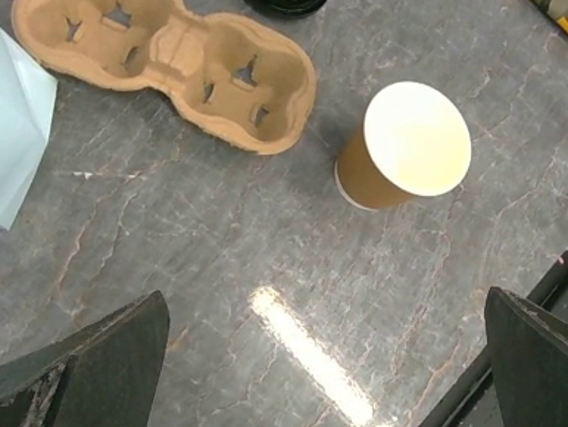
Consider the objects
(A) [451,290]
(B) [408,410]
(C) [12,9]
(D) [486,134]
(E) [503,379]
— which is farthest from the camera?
(D) [486,134]

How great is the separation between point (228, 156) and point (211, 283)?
0.340 feet

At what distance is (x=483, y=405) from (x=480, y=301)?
0.298ft

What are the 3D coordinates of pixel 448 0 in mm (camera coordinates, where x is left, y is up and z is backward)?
(-169, 219, -588)

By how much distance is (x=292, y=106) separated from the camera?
45.3 centimetres

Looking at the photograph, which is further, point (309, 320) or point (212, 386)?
point (309, 320)

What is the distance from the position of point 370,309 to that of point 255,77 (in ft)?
0.70

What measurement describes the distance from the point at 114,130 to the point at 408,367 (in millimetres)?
300

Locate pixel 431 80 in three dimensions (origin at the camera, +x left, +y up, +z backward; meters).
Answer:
(-0.144, 0.129, -0.554)

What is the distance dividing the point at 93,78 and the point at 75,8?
0.08 m

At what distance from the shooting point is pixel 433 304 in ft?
1.61

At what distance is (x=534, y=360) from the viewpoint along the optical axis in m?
0.11

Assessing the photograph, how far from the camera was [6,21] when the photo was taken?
0.45m

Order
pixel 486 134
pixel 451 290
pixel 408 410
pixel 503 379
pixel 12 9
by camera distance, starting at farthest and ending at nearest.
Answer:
pixel 486 134, pixel 451 290, pixel 408 410, pixel 12 9, pixel 503 379

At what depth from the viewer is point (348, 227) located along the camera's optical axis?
486 millimetres

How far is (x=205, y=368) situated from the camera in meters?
0.42

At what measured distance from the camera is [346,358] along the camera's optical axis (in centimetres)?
45.5

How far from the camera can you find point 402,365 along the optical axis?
0.47 metres

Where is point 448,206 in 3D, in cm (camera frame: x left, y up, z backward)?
(-15.1, 0.6, -52.2)

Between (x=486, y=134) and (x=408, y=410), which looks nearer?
(x=408, y=410)

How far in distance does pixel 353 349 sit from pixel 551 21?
43.9 cm

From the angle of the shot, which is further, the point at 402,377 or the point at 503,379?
the point at 402,377

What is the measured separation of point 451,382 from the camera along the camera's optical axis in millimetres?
476
